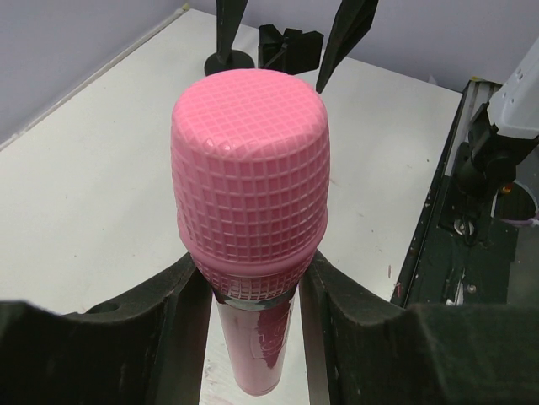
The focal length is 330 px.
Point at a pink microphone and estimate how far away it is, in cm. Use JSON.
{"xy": [250, 186], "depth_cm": 7.0}
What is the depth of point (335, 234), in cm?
50.7
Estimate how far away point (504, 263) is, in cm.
48.1
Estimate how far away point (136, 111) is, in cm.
64.8
